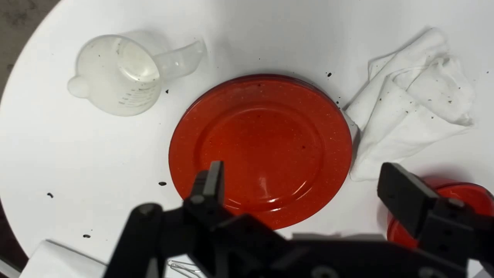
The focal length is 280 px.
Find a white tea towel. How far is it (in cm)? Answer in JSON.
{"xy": [409, 110], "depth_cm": 36.8}
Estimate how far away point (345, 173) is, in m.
0.421
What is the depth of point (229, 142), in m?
0.406
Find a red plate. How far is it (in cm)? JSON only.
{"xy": [264, 124], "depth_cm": 39.2}
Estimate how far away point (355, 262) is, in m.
0.086
